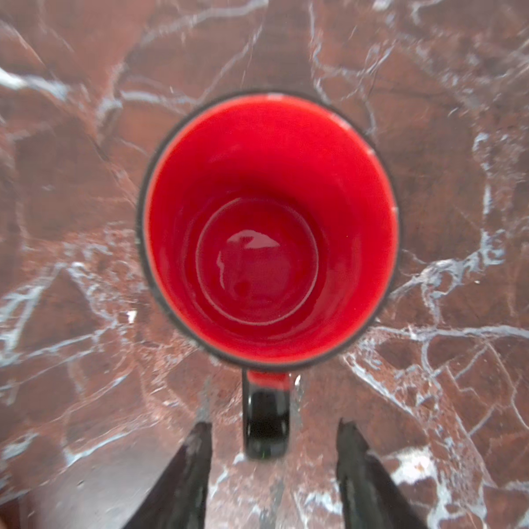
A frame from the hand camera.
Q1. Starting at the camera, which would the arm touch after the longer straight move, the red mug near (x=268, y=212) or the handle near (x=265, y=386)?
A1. the red mug

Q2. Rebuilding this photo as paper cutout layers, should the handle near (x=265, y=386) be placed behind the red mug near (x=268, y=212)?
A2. no

